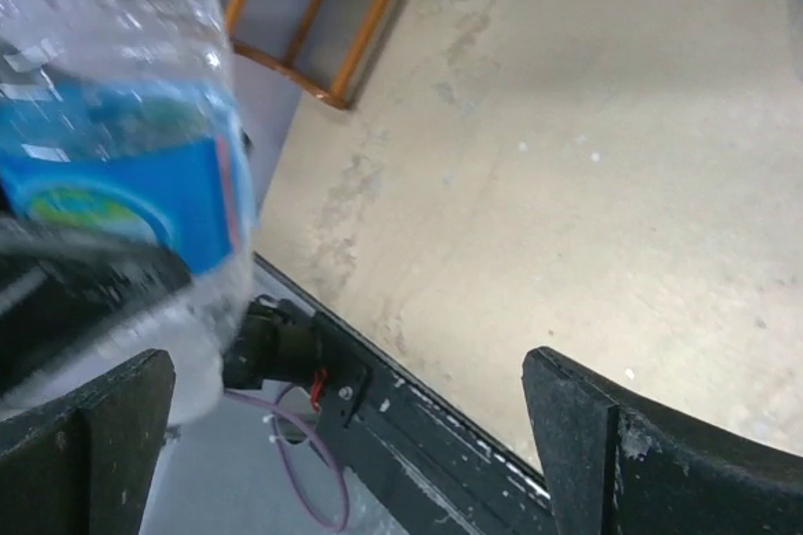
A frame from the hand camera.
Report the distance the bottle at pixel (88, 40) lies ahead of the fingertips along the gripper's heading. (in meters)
Roughly 0.042 metres
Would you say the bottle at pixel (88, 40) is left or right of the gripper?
Left
